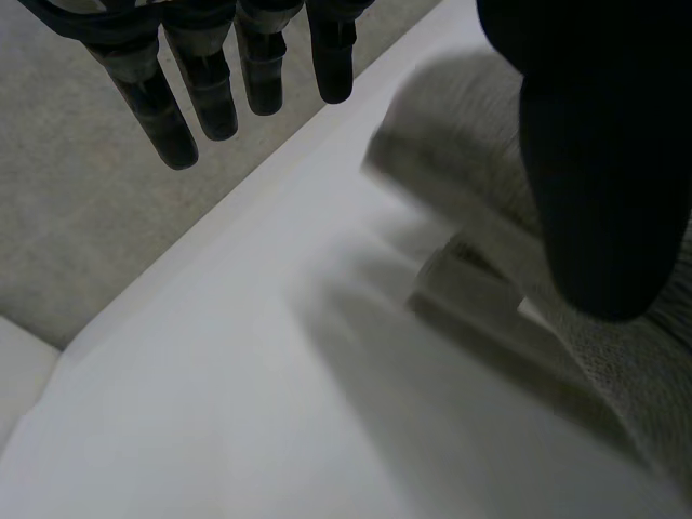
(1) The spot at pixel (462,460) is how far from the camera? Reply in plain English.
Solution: Around 5.3 inches.
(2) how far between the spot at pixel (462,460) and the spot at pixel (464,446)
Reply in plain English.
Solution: The distance is about 0.2 inches.
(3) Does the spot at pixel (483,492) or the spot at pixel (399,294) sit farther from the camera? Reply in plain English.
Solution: the spot at pixel (399,294)
